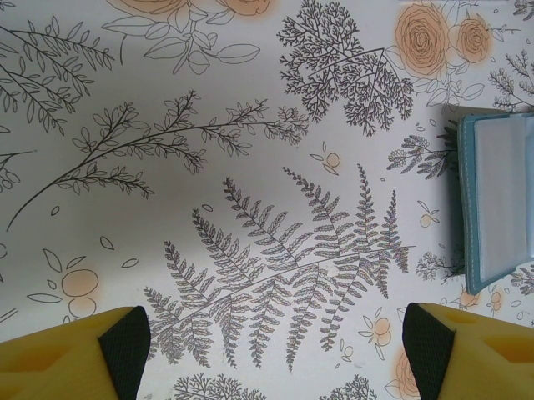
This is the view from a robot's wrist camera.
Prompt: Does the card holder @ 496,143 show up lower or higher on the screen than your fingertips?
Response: Higher

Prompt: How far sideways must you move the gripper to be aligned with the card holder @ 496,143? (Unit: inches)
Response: Right: 5.3 in

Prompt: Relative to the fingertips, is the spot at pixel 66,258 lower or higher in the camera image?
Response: Higher

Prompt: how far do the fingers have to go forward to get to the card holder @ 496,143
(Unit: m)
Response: 0.122 m

